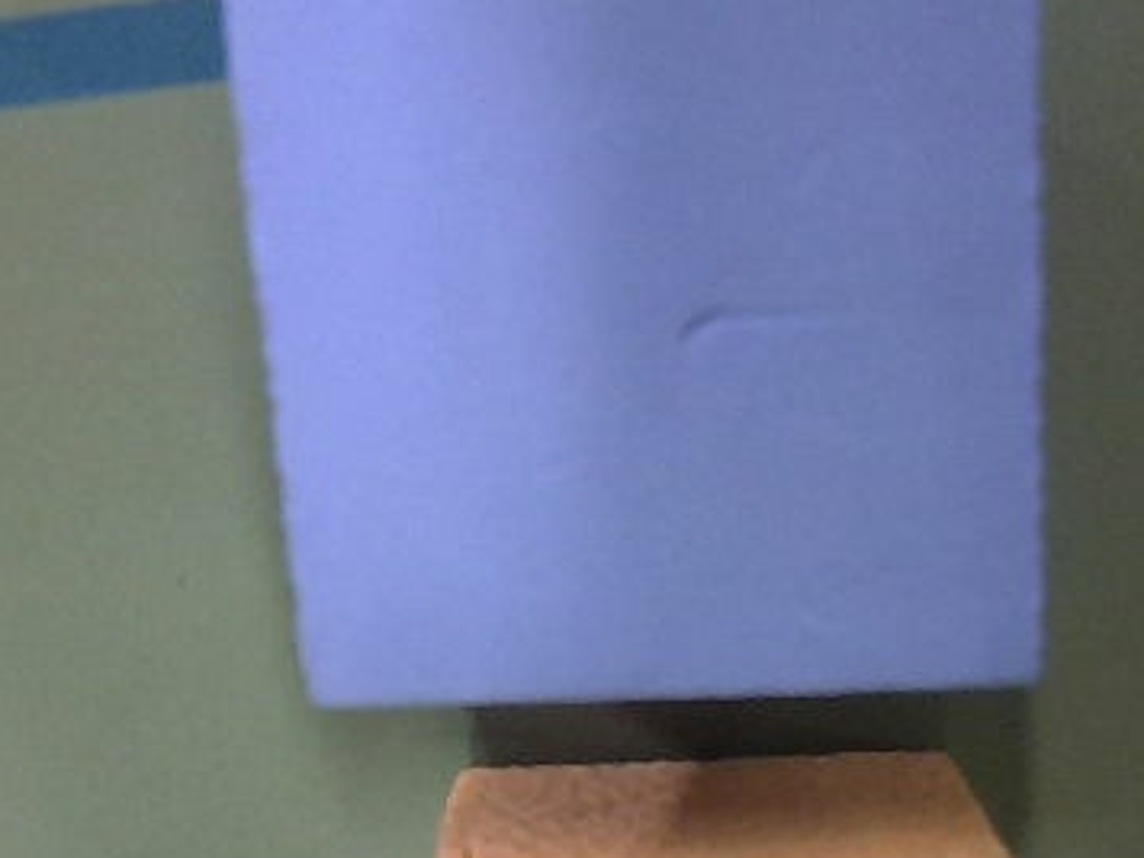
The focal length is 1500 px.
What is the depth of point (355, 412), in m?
0.121
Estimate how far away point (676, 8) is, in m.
0.113
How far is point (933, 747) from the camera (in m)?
0.184
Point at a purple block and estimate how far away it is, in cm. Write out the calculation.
Location: (641, 216)
Edges: (264, 333), (1040, 288)
Size in the image = sqrt((1040 - 264)^2 + (333 - 288)^2) = 777 px
Real size ≈ 6.1 cm
Distance = focal length * real size / size in the image = 1500 * 6.1 / 777 = 11.8 cm
